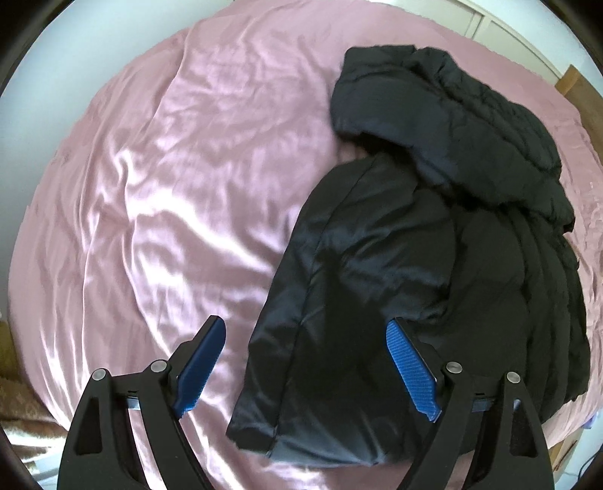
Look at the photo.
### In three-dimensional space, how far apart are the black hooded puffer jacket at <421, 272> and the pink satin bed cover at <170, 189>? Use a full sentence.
A straight line from the black hooded puffer jacket at <421, 272> to the pink satin bed cover at <170, 189> would be 277 millimeters long.

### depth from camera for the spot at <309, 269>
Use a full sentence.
The range from the camera to the spot at <309, 269> is 186 millimeters.

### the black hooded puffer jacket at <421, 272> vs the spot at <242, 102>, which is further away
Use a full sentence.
Measured from the camera, the farther of the black hooded puffer jacket at <421, 272> and the spot at <242, 102> is the spot at <242, 102>.

